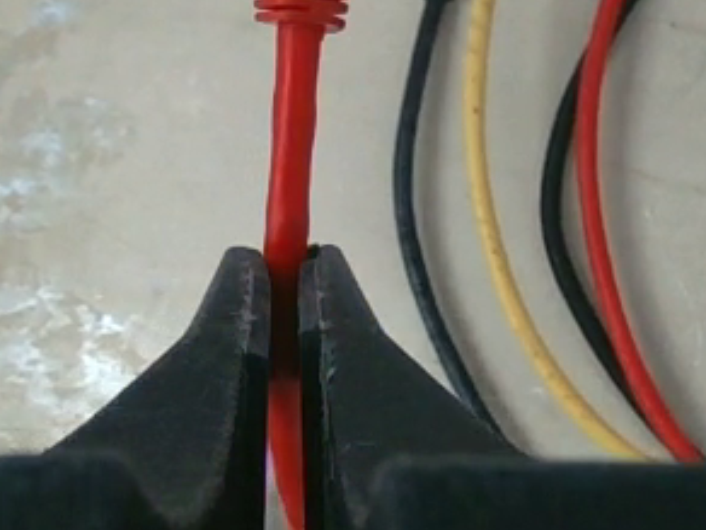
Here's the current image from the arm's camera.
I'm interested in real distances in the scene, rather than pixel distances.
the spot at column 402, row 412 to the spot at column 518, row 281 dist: 23.0 cm
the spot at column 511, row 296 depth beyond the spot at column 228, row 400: 19.8 cm
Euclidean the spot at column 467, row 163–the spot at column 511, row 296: 3.8 cm
